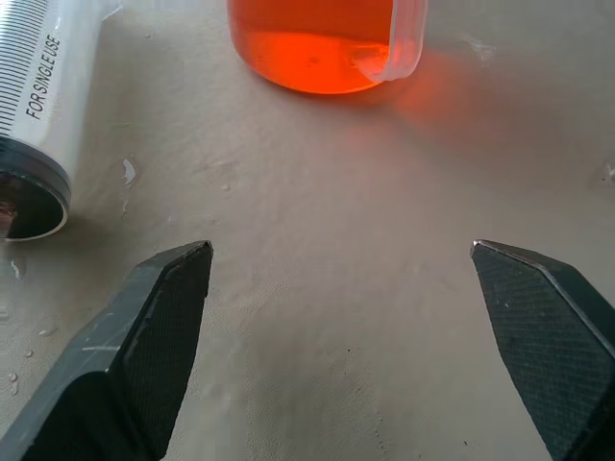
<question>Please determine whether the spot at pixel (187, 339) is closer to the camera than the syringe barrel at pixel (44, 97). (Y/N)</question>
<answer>Y</answer>
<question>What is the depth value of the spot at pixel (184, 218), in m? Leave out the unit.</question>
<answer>0.131</answer>
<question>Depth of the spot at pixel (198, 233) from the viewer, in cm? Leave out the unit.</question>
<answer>12.9</answer>
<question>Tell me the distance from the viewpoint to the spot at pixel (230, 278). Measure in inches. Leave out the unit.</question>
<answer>4.8</answer>
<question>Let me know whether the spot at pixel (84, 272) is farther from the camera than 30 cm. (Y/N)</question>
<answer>N</answer>
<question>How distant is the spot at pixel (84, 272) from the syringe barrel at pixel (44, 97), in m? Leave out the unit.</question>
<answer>0.054</answer>
